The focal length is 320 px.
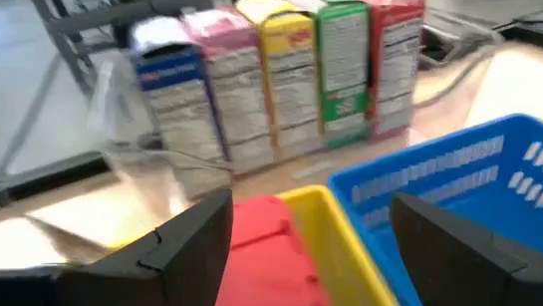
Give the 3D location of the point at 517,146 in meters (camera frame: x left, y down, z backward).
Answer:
(-0.169, -0.005, -0.214)

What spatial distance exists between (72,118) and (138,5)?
0.972 metres

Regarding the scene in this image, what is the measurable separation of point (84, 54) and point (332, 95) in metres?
2.963

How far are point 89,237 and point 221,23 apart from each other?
19.2cm

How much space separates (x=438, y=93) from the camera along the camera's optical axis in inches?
13.89

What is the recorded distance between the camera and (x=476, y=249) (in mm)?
65

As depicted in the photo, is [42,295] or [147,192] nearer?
[42,295]

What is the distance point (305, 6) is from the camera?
0.748ft

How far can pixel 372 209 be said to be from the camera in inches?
8.25

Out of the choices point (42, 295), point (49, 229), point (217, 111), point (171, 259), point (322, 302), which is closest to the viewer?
point (42, 295)

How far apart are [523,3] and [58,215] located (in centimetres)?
366.8

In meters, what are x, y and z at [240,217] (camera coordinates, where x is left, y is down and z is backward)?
(0.013, 0.028, -0.140)

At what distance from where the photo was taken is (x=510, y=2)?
108.89 inches

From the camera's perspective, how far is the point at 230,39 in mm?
211

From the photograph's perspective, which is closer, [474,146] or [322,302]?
[322,302]

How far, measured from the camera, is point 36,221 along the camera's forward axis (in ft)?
0.913

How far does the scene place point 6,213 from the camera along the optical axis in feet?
0.957

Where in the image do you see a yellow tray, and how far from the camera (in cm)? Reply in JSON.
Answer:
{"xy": [345, 263], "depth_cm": 16.0}
